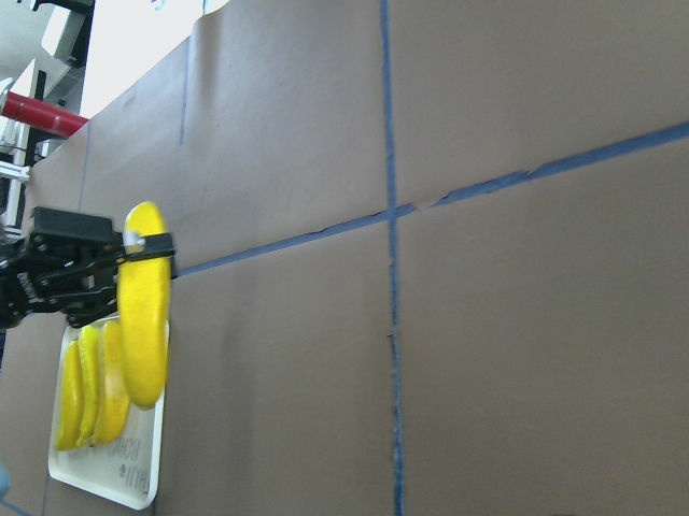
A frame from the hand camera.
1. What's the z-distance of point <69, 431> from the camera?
~32.0 inches
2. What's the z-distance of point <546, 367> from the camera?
~13.7 inches
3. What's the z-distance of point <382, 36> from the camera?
~20.2 inches
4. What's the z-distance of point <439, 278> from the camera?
~16.4 inches
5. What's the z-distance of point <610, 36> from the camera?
~14.0 inches
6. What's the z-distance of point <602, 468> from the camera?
~12.4 inches
